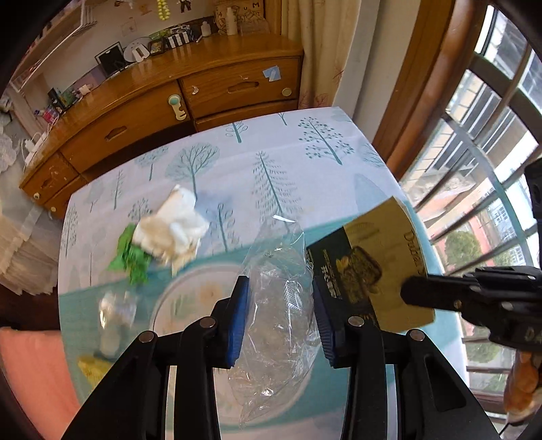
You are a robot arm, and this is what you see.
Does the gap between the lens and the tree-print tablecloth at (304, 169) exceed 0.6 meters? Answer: No
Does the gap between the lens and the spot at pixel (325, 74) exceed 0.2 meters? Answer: Yes
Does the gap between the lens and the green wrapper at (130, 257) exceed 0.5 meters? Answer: No
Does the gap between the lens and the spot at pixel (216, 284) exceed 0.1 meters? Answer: Yes
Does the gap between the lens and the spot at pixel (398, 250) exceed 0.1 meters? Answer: Yes
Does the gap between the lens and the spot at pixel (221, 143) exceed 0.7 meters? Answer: No
